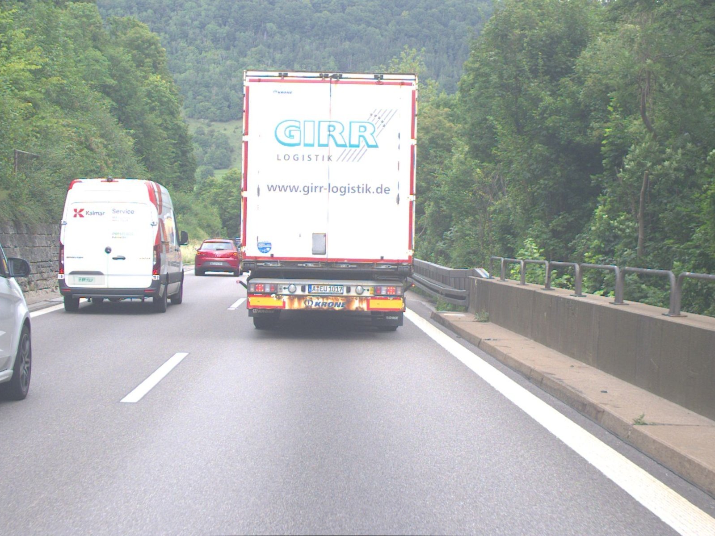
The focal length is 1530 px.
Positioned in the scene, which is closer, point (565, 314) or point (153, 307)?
point (565, 314)

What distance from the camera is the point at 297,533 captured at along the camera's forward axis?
7.93 m

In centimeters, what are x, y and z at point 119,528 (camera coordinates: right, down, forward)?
(-123, 134, 791)

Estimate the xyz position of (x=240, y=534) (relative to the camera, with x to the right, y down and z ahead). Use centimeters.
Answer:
(-60, 135, 781)

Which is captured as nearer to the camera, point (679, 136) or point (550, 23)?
point (679, 136)

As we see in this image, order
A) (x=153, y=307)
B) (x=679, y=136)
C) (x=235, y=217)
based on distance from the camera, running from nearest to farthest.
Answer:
(x=235, y=217)
(x=153, y=307)
(x=679, y=136)

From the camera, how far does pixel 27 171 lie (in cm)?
3425

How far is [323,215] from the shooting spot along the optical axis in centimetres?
2168

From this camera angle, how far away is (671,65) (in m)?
35.2

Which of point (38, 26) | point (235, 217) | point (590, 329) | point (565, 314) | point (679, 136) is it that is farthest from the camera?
point (38, 26)

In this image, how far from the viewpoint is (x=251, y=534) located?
25.9 ft

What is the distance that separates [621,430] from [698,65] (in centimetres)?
2584

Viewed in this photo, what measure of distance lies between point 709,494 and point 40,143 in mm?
31532

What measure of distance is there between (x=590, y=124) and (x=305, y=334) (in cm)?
2404

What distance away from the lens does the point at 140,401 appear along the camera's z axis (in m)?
14.0

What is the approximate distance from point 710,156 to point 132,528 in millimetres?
28943

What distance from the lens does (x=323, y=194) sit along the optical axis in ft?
71.1

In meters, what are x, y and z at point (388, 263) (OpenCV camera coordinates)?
(0.44, -0.06, 21.79)

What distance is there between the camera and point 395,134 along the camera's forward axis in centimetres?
2169

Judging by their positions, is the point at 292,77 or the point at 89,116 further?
the point at 89,116

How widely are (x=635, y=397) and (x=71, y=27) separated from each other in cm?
4215

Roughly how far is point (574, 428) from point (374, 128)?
990cm

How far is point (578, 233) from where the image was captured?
48.3m
